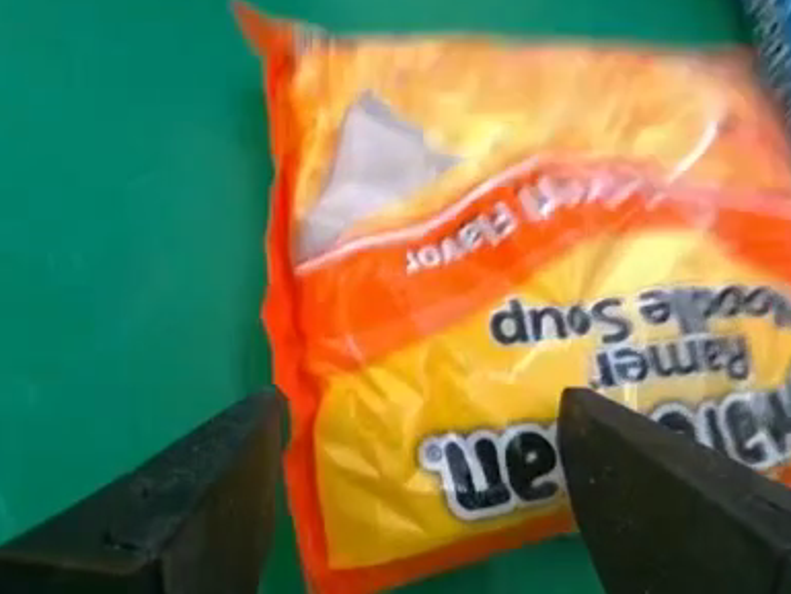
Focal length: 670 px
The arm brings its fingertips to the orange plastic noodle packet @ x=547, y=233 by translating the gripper 2.4cm to the right, 2.5cm up and 2.3cm forward.
